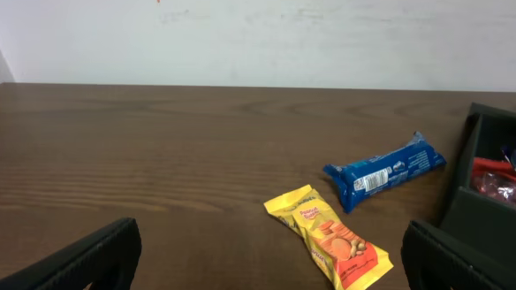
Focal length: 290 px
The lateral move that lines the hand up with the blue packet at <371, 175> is 11.3 centimetres to the right.
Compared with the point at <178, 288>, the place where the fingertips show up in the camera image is higher.
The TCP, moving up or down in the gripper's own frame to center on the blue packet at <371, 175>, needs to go 10.9 centimetres down.
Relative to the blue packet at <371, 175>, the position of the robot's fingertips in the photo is lower.
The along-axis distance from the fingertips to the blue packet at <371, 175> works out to 19.1 centimetres.
